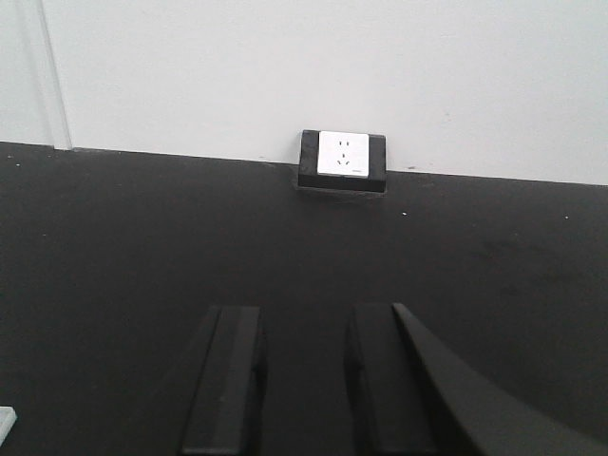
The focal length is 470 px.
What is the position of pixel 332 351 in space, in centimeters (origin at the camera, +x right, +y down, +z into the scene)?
(2.6, 14.1, 48.2)

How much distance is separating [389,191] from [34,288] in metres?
0.52

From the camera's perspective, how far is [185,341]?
481mm

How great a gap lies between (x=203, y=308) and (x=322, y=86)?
430mm

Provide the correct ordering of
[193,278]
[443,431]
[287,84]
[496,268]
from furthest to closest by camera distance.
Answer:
[287,84] > [496,268] > [193,278] > [443,431]

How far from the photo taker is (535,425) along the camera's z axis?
0.228 feet

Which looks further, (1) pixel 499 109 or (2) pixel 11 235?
(1) pixel 499 109

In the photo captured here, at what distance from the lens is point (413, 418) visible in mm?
78

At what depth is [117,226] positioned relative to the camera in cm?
65.1

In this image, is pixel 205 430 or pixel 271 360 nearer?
pixel 205 430

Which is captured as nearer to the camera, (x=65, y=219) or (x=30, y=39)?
(x=65, y=219)

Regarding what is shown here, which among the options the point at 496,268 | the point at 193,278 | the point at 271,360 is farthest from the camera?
the point at 496,268

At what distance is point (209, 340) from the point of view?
96mm

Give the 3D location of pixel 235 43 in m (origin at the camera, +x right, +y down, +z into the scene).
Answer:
(-0.113, -0.270, 0.751)

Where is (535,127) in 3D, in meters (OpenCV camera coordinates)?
(0.384, -0.143, 0.800)

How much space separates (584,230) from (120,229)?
0.67 m

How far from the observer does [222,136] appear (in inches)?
32.81

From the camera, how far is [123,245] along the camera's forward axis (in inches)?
24.17

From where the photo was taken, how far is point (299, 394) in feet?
1.43

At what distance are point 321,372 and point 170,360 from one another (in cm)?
14.7

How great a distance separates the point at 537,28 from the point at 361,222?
0.40 m

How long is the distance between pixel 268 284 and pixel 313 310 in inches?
2.68

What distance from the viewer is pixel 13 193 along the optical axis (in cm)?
70.9
